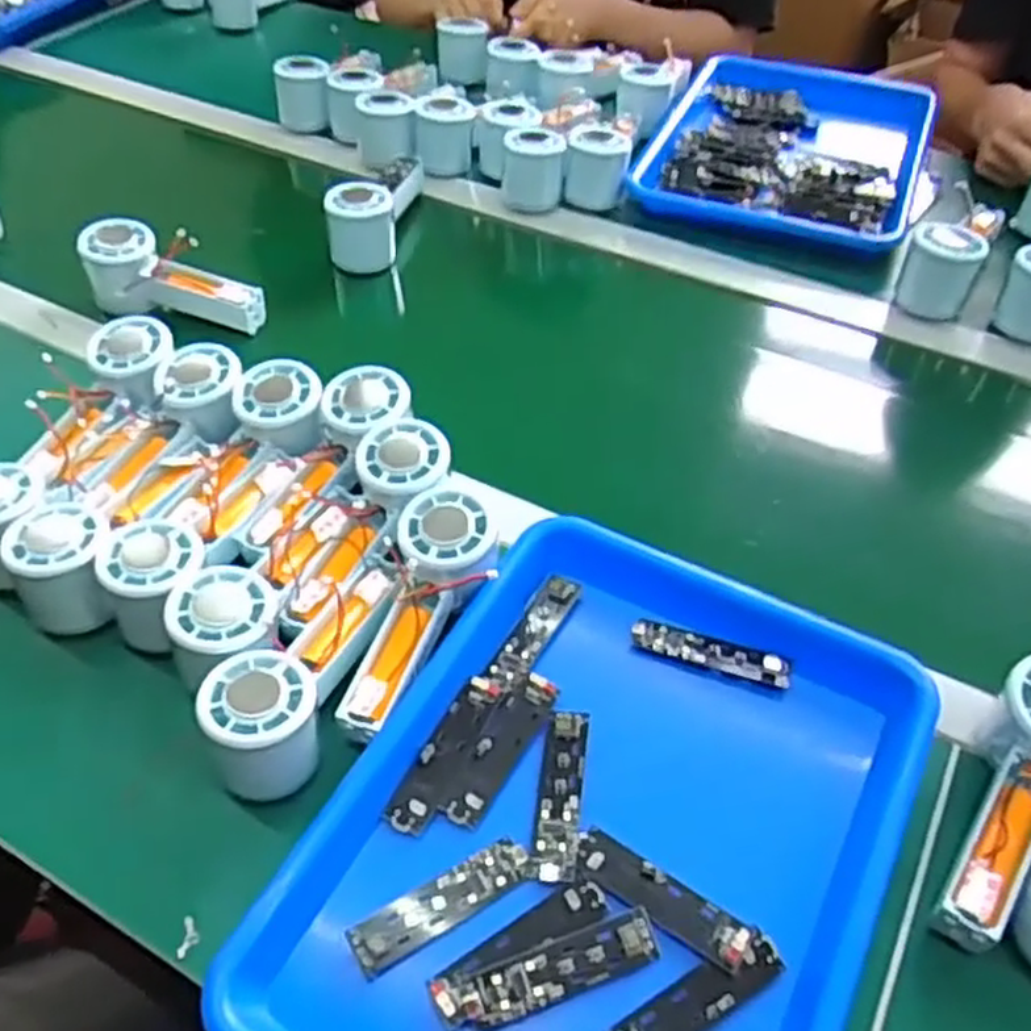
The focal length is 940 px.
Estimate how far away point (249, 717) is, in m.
0.467
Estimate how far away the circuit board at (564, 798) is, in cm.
48.9
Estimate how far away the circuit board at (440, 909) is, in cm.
45.7
